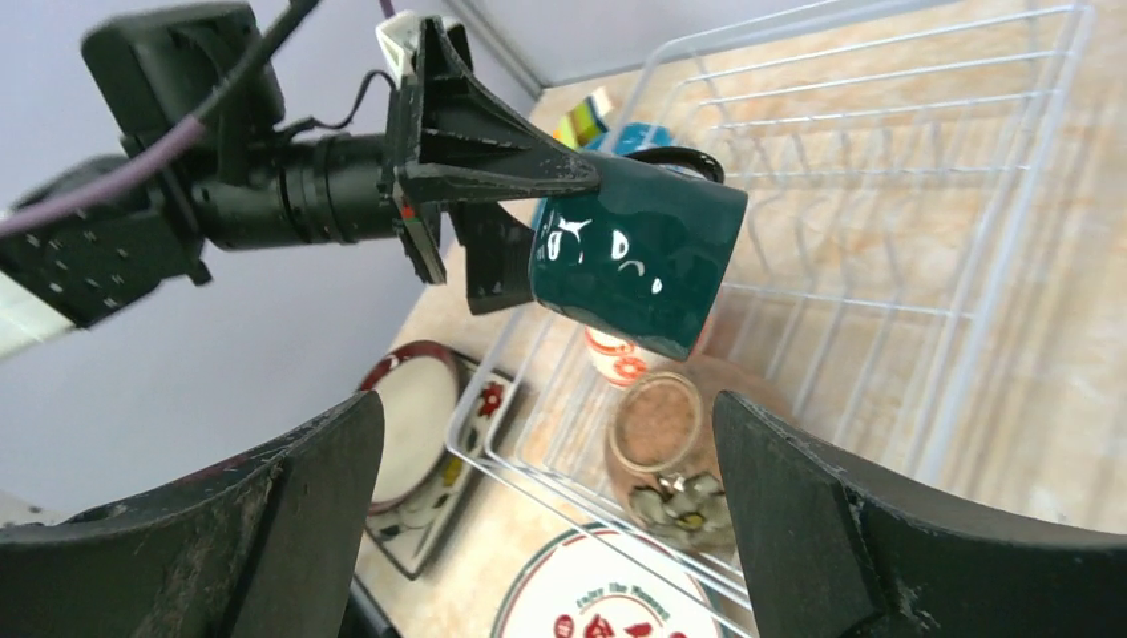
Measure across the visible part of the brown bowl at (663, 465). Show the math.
True size ~ 11.6 cm
Edge pixels: (648, 530), (730, 363)
Size in the image = sqrt((730 - 648)**2 + (530 - 363)**2) = 186 px
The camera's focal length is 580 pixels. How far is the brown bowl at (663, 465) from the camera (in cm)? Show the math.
Depth = focal length * true size / size in the image = 580 * 11.6 / 186 = 36.2 cm
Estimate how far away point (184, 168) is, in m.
0.281
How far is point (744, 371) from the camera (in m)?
0.367
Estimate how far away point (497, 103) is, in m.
0.265
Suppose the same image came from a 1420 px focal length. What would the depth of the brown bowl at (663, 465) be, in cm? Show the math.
Depth = focal length * true size / size in the image = 1420 * 11.6 / 186 = 88.6 cm
